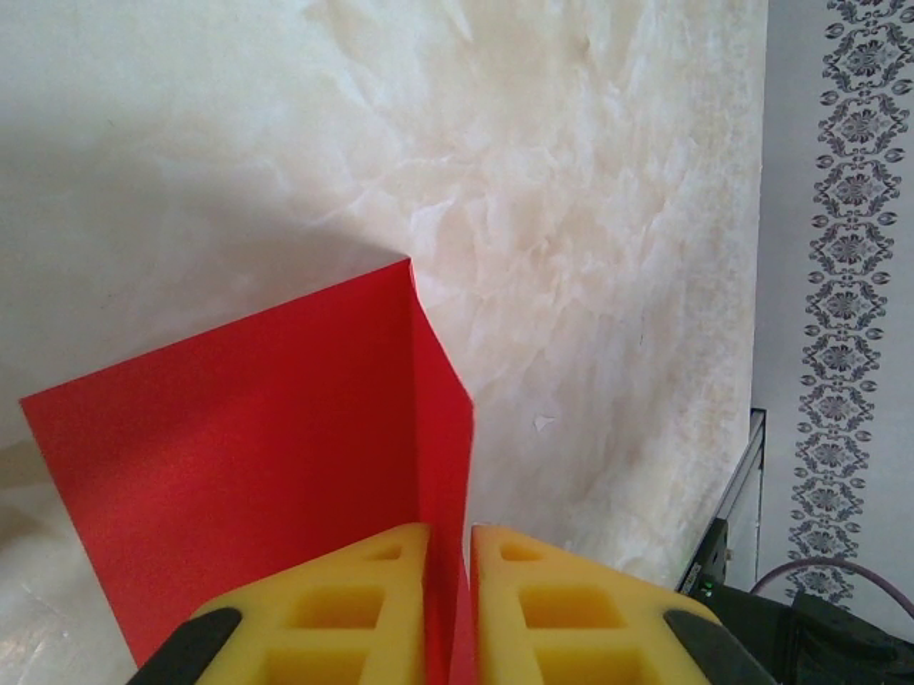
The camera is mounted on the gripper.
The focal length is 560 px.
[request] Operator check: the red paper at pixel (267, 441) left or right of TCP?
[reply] left
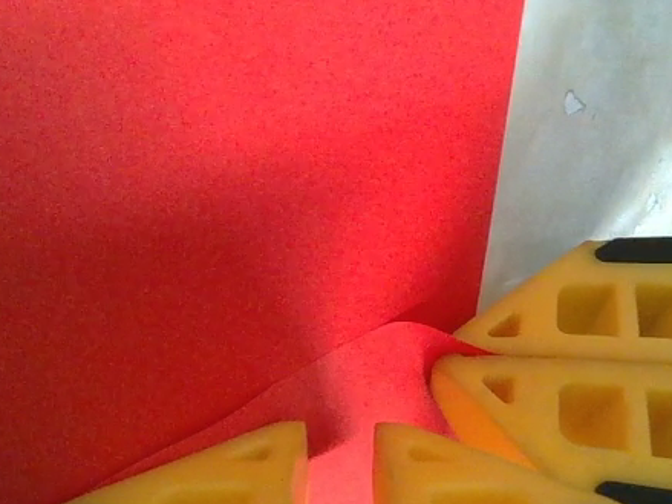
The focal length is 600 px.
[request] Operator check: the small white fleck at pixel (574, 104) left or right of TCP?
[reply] right
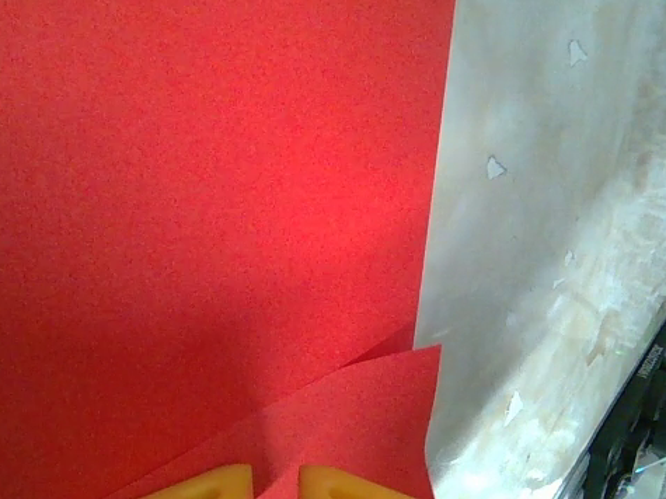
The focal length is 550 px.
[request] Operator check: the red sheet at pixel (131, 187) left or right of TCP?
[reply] left
